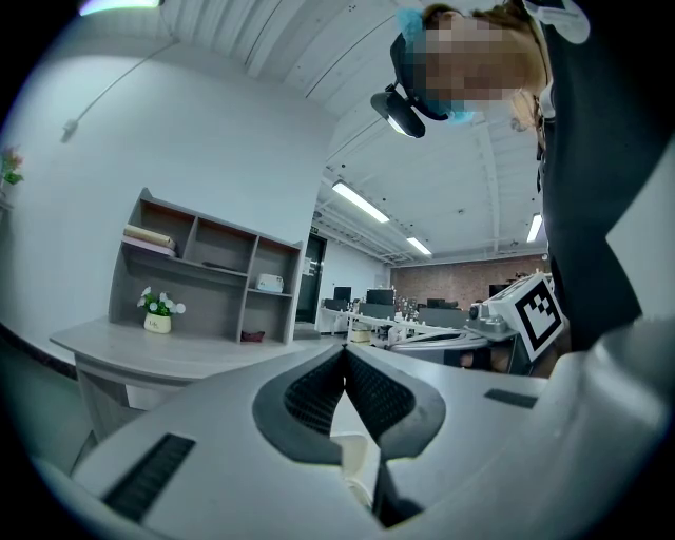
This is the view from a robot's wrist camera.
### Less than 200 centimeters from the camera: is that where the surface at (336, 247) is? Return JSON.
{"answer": false}

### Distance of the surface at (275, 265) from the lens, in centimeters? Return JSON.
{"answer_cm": 93.8}

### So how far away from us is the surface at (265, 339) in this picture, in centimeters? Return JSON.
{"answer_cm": 83.8}

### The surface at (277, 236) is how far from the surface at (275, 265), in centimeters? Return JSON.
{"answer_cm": 18.5}

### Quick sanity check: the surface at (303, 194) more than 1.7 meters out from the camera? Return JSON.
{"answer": false}

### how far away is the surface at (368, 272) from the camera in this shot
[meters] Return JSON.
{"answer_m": 5.106}

